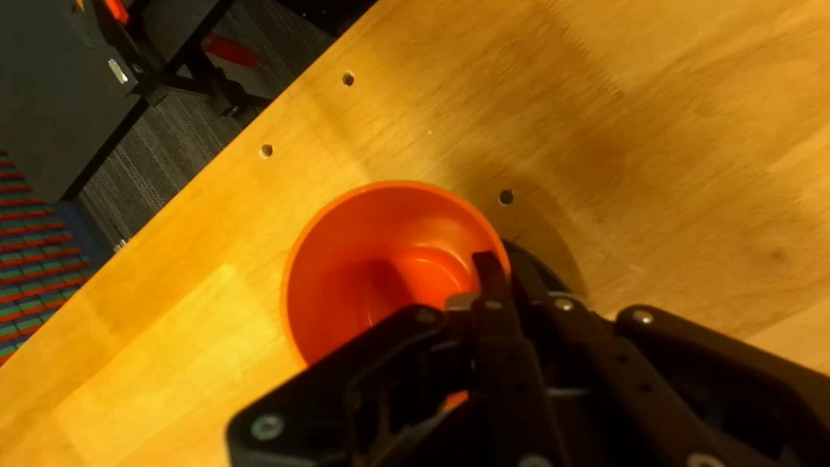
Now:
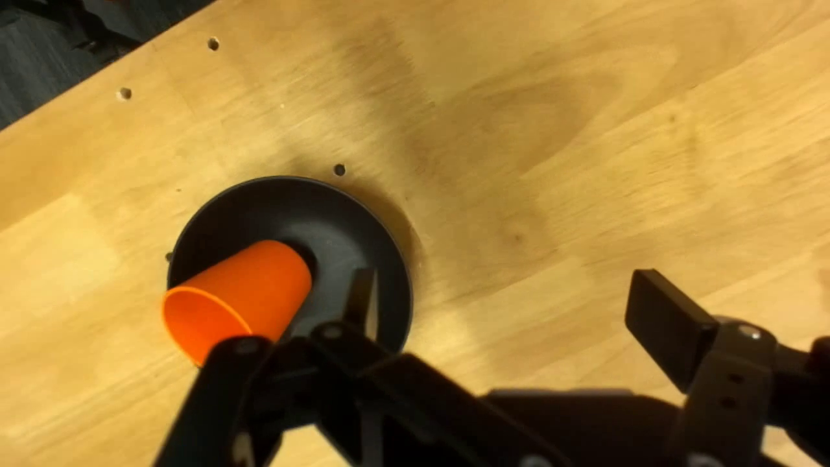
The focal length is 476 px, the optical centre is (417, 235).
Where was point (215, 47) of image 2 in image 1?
[350, 81]
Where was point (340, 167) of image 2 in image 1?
[506, 194]
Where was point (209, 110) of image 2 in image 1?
[351, 153]
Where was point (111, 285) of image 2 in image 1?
[270, 356]
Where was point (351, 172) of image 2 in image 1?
[521, 198]
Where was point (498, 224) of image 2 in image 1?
[740, 240]
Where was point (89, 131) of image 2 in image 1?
[237, 196]
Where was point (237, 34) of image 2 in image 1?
[371, 61]
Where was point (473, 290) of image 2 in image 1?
hidden
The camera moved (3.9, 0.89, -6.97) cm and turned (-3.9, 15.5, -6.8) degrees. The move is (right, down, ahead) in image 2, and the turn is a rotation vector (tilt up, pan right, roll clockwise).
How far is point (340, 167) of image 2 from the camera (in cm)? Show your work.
Same point in image 1: (506, 194)
Lens distortion: small
With the camera's turn undone = (506, 194) rotated by (3.9, -15.5, 6.8) degrees = (383, 165)
Disparity in x = 383 - 340 = 43 px
Pixels from centre = 383 - 417 = -34 px
Depth = (focal length * move right - pixels from centre * move ahead) / disparity = (476 * 3.9 - (-34) * (-6.97)) / 43 = (1856.4 - 236.98) / 43 = 1619.42 / 43 = 37.7 cm
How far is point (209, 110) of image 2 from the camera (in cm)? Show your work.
Same point in image 1: (351, 153)
Lens distortion: small
With the camera's turn undone = (351, 153) rotated by (3.9, -15.5, 6.8) degrees = (223, 95)
Disparity in y = 95 - 110 = -15 px
Pixels from centre = 95 - 235 = -140 px
Depth = (focal length * move down - pixels from centre * move ahead) / disparity = (476 * 0.89 - (-140) * (-6.97)) / (-15) = (423.64 - 975.8) / (-15) = -552.16 / (-15) = 36.8 cm
